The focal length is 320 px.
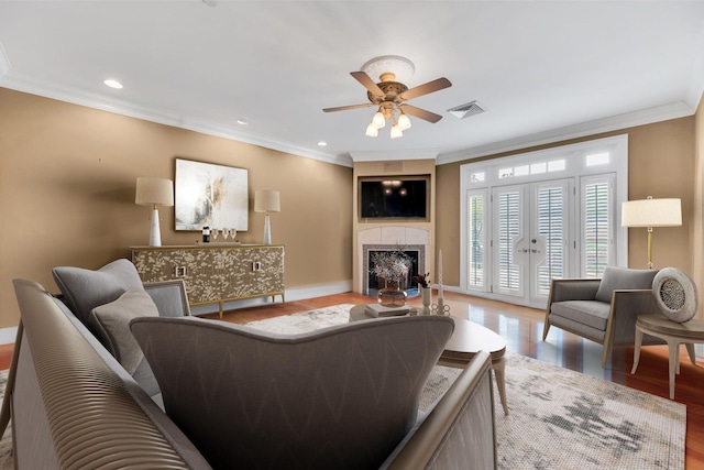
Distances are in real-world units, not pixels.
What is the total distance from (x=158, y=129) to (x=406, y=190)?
3.94 metres

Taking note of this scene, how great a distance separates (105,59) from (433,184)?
188 inches

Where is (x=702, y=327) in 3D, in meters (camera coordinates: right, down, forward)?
(2.38, 0.63, 2.20)

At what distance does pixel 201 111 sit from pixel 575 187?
501 cm

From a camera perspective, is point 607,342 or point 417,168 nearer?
point 607,342

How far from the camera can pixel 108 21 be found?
2287 mm

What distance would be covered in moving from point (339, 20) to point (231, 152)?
2937mm

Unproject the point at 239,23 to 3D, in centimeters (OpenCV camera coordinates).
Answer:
(-80, -150, 230)

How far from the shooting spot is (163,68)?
293 centimetres

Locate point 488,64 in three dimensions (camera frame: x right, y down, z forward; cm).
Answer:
(119, -148, 281)

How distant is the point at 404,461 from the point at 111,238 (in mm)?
4275

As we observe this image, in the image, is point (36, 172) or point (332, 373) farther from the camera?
point (36, 172)

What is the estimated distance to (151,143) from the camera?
3939mm

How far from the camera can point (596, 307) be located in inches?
110

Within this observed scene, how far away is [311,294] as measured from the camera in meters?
5.60

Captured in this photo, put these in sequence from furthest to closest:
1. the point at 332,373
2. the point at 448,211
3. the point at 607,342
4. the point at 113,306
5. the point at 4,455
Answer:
the point at 448,211
the point at 607,342
the point at 4,455
the point at 113,306
the point at 332,373

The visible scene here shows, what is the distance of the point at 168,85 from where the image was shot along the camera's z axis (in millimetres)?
3252

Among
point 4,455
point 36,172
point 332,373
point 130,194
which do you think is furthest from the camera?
point 130,194

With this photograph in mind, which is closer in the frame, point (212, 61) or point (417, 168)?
point (212, 61)

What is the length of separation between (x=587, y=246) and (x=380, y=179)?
11.0 feet

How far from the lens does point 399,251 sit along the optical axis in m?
5.88

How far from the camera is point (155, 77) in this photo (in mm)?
3094

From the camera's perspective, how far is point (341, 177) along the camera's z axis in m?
6.16
